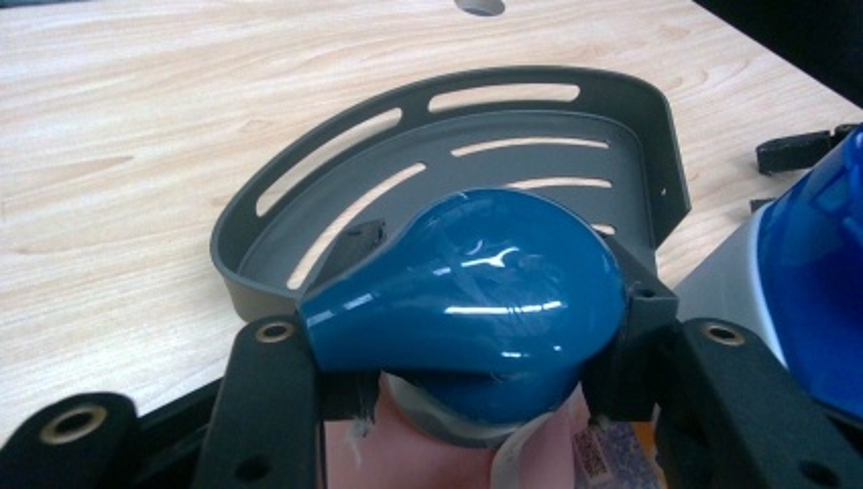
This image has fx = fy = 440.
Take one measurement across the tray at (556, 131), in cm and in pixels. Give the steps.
Actual span ≈ 25.1 cm
Opposite edges: (223, 212), (678, 156)
Apparent span = √((678 − 223)² + (212 − 156)²) = 458 px
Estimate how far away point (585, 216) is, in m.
0.272
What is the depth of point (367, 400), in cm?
8.1
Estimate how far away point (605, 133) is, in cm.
32.2
